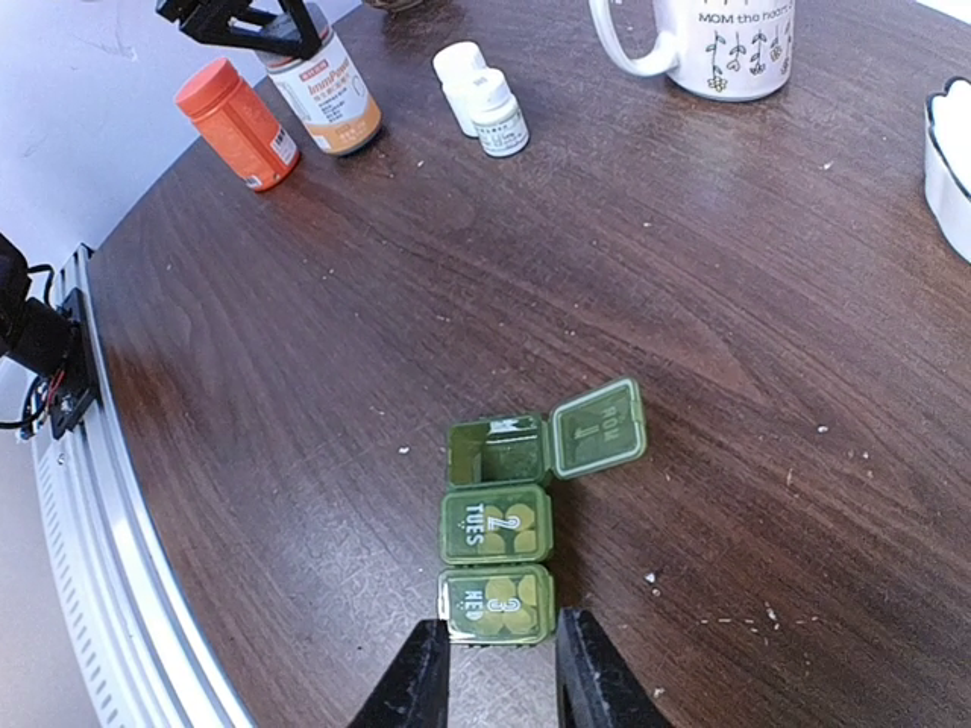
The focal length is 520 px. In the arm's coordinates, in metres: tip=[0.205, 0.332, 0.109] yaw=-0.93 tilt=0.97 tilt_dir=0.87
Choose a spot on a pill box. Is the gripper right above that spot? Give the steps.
Pill box: at (490, 605)
Going straight down, the gripper lands at: (583, 629)
Gap right in the picture ≈ -0.028 m
Gap up in the picture ≈ 0.010 m
Picture right, in the arm's axes = (cos(yaw), sin(yaw)) = (cos(-0.93), sin(-0.93)) = (0.598, -0.802)
Picture up, in the arm's axes = (-sin(yaw), cos(yaw)) = (0.802, 0.598)
Move = gap right * picture right + gap up * picture up = -0.028 * (0.598, -0.802) + 0.010 * (0.802, 0.598) = (-0.009, 0.028) m
Target = tip + move = (0.205, 0.332) + (-0.009, 0.028) = (0.196, 0.360) m
Length of the move = sqrt((-0.009)^2 + 0.028^2) = 0.029 m
Lined up (within 0.02 m)? 0.029 >= 0.02, so no
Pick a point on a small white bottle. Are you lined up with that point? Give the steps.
Small white bottle: at (490, 102)
Going straight down, the gripper lands at: (583, 629)
Gap right in the picture ≈ -0.017 m
Gap up in the picture ≈ 0.261 m
Picture right, in the arm's axes = (cos(yaw), sin(yaw)) = (cos(-0.93), sin(-0.93)) = (0.598, -0.802)
Picture up, in the arm's axes = (-sin(yaw), cos(yaw)) = (0.802, 0.598)
Move = gap right * picture right + gap up * picture up = -0.017 * (0.598, -0.802) + 0.261 * (0.802, 0.598) = (0.199, 0.170) m
Target = tip + move = (0.205, 0.332) + (0.199, 0.170) = (0.404, 0.502) m
Length of the move = sqrt(0.199^2 + 0.170^2) = 0.262 m
Lined up (within 0.02 m)? 0.262 >= 0.02, so no
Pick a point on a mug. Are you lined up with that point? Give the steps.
Mug: at (722, 49)
Going straight down, the gripper lands at: (583, 629)
Gap right in the picture ≈ 0.120 m
Gap up in the picture ≈ 0.266 m
Picture right, in the arm's axes = (cos(yaw), sin(yaw)) = (cos(-0.93), sin(-0.93)) = (0.598, -0.802)
Picture up, in the arm's axes = (-sin(yaw), cos(yaw)) = (0.802, 0.598)
Move = gap right * picture right + gap up * picture up = 0.120 * (0.598, -0.802) + 0.266 * (0.802, 0.598) = (0.285, 0.063) m
Target = tip + move = (0.205, 0.332) + (0.285, 0.063) = (0.490, 0.395) m
Length of the move = sqrt(0.285^2 + 0.063^2) = 0.292 m
Lined up (within 0.02 m)? 0.292 >= 0.02, so no
